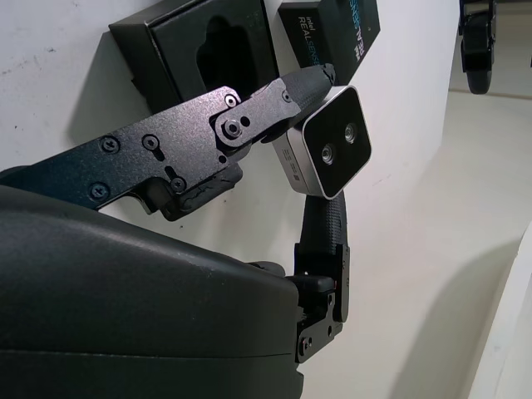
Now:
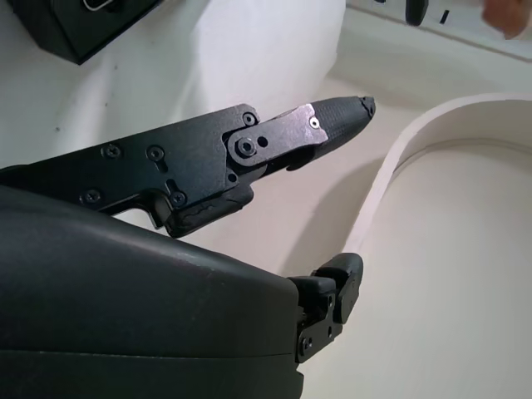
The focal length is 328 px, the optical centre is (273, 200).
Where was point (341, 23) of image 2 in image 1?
[442, 104]
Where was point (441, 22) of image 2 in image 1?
out of view
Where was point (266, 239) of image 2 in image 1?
[374, 337]
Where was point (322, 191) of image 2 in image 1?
[437, 281]
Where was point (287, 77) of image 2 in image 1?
[390, 161]
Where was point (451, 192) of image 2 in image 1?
out of view
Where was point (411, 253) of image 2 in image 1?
out of view
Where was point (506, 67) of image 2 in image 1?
out of view
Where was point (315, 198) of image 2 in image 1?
[429, 289]
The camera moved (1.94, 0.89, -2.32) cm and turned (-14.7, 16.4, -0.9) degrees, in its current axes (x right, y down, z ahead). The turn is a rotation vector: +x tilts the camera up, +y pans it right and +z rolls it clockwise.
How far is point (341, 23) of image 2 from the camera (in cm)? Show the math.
Same point in image 1: (442, 104)
Lens distortion: small
With the camera's turn undone = (442, 104) rotated by (14.7, -16.4, 0.9) degrees = (349, 21)
Parallax in x = 349 − 341 = 8 px, too small to triangulate
Estimated depth ≈ 85.7 cm
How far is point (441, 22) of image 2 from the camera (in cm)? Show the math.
Same point in image 1: out of view, so can't triangulate
Estimated depth ≈ 157.8 cm
